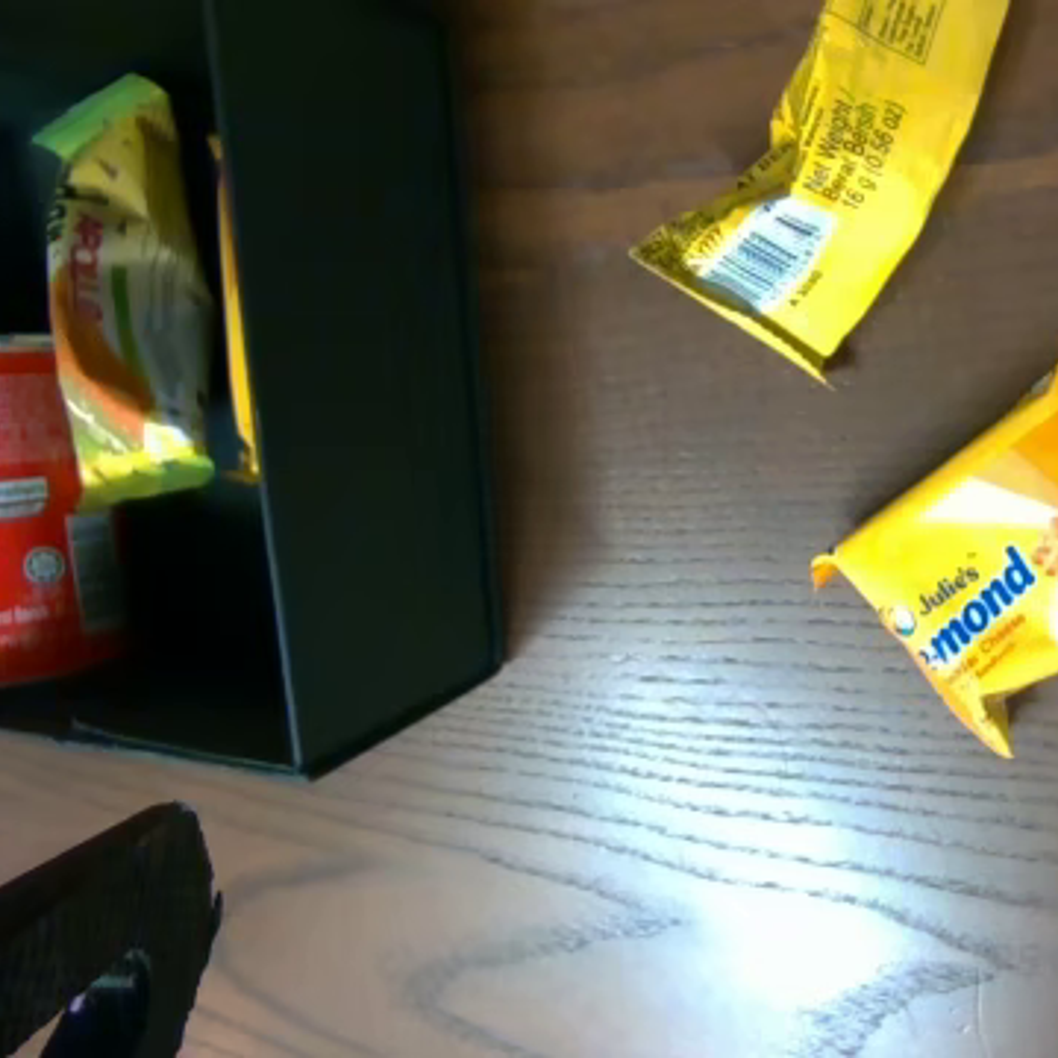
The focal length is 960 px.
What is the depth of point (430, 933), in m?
0.309
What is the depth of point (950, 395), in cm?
21.9
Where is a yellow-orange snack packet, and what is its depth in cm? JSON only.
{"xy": [1024, 568], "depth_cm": 19.4}
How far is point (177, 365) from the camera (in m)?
0.270
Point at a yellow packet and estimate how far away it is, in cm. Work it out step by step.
Pixel: (780, 254)
Edges: (780, 102), (931, 205)
Size in the image = √((931 - 780)² + (205 - 102)²) = 183 px
Real size ≈ 3.7 cm
Distance from the camera = focal length × real size / size in the image = 960 × 3.7 / 183 = 19.4 cm
